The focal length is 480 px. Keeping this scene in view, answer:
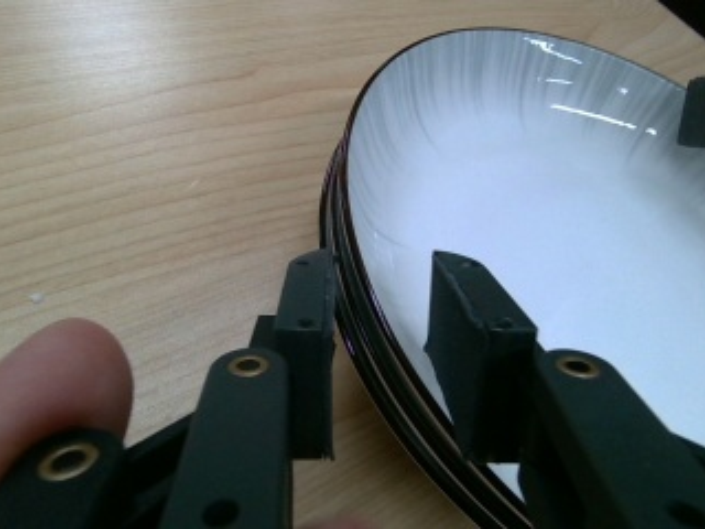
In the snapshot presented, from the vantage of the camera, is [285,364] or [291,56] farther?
[291,56]

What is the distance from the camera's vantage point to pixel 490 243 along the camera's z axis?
17.0 cm

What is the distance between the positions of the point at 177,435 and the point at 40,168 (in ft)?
0.407

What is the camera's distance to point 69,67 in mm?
173

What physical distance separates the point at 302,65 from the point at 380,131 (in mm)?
86

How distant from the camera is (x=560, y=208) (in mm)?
187

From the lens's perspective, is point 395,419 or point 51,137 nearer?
point 395,419

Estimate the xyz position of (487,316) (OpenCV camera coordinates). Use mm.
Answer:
(21, 8, 76)

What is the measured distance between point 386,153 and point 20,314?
113mm

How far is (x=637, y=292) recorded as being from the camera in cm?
18.0

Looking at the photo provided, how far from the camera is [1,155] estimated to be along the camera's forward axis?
5.79 inches

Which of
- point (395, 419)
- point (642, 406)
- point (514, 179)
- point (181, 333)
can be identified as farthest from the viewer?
point (514, 179)

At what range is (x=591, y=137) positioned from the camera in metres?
0.197

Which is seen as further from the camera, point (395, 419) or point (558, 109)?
point (558, 109)

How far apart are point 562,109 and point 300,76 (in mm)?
109

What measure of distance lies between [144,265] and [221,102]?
78mm

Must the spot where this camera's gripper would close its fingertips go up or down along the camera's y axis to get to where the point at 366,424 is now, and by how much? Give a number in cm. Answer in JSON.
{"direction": "down", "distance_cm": 3.7}

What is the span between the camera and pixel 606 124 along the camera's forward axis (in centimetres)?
19.5

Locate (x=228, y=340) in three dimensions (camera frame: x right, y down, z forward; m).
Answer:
(-0.036, 0.022, 0.136)

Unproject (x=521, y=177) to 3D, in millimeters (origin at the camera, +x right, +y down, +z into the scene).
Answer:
(65, -34, 187)

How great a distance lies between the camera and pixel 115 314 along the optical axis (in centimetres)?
13.1

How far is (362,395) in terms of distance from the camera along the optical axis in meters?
0.137

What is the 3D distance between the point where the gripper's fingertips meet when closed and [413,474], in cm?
5.4

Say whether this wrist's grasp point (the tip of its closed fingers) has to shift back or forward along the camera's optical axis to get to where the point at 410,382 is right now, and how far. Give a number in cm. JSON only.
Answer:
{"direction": "back", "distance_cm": 2.5}

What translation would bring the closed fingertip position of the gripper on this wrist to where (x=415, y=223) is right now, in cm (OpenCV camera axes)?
(1.4, -2.1, 4.5)

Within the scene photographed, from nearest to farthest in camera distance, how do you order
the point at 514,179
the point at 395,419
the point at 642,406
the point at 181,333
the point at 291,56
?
the point at 642,406, the point at 395,419, the point at 181,333, the point at 514,179, the point at 291,56

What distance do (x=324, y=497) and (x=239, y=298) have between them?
60 millimetres
